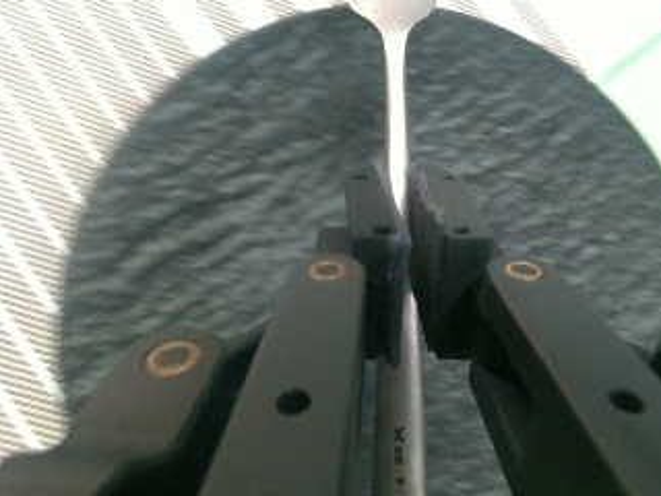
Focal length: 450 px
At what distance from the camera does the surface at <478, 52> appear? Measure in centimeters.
16.2 centimeters.
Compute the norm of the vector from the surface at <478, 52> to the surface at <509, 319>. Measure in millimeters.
130 millimeters.
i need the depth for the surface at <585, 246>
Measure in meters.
0.154 meters.
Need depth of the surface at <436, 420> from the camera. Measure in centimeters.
14.3 centimeters.
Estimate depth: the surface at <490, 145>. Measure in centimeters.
16.0 centimeters.
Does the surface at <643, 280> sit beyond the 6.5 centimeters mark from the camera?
Yes.
